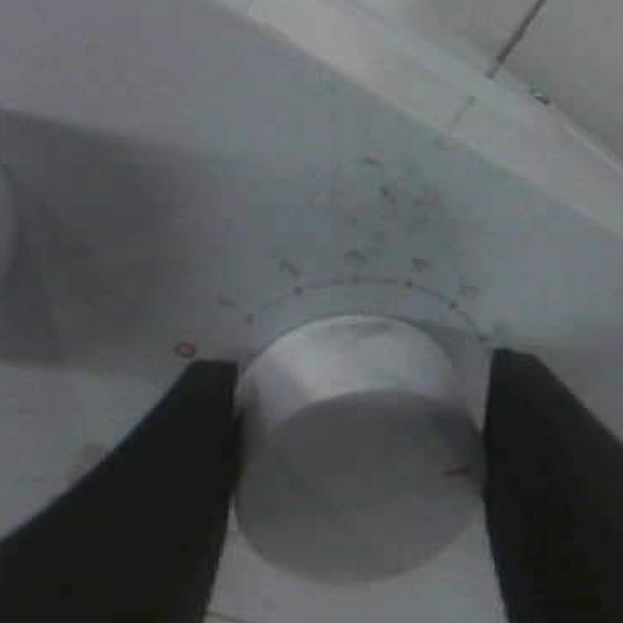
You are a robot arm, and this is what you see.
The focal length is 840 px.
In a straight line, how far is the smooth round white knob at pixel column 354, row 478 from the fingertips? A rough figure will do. 1 cm
